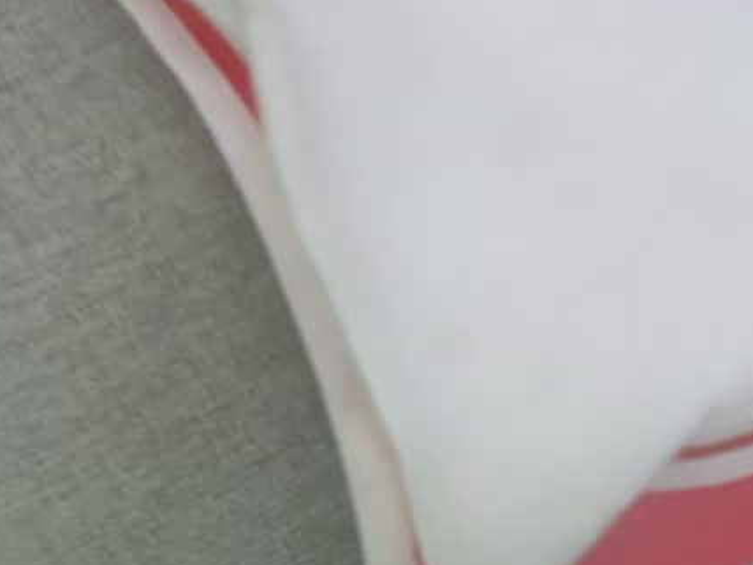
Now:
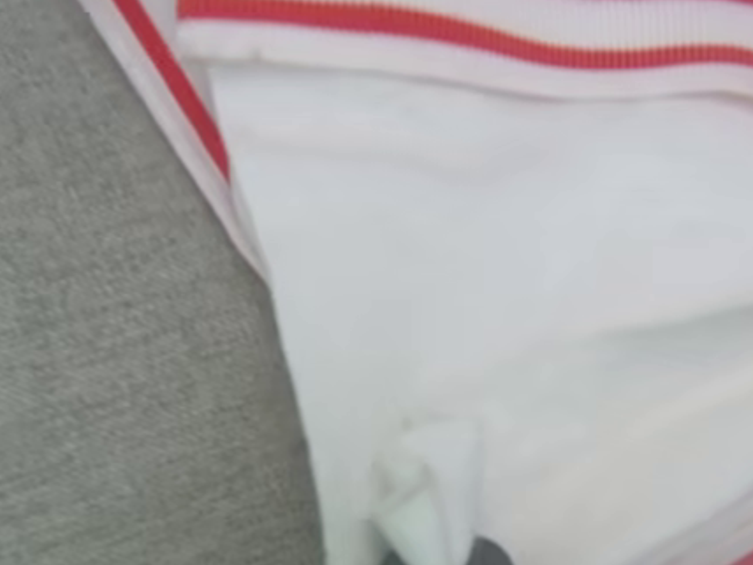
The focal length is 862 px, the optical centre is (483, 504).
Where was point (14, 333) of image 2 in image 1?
out of view
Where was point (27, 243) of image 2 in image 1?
out of view
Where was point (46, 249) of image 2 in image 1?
out of view
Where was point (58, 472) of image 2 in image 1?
out of view
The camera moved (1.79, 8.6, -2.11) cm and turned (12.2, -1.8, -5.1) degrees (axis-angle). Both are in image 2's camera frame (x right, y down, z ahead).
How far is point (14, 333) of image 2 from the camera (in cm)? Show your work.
In image 1: out of view, so can't triangulate
Depth ~ 12.9 cm
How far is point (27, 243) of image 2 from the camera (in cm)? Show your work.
In image 1: out of view, so can't triangulate
Depth ~ 13.2 cm
